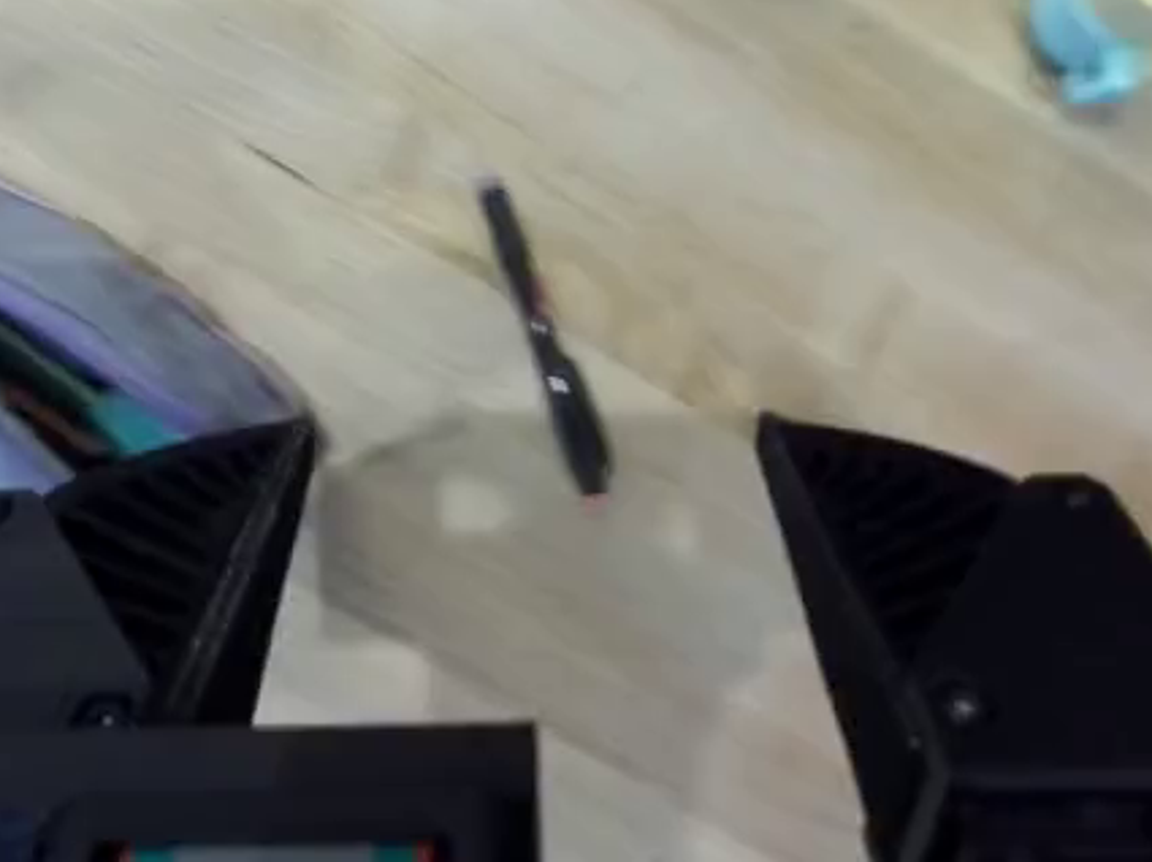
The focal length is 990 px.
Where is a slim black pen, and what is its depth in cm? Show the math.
Position in the image: (578, 429)
Edges: (496, 183), (600, 494)
Size in pixels = √((600 − 496)² + (494 − 183)²) = 328 px
Real size ≈ 12.9 cm
Distance from the camera = focal length × real size ÷ size in pixels = 990 × 12.9 ÷ 328 = 38.9 cm
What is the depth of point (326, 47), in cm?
39.6
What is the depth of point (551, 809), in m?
0.378
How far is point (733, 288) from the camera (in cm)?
40.4
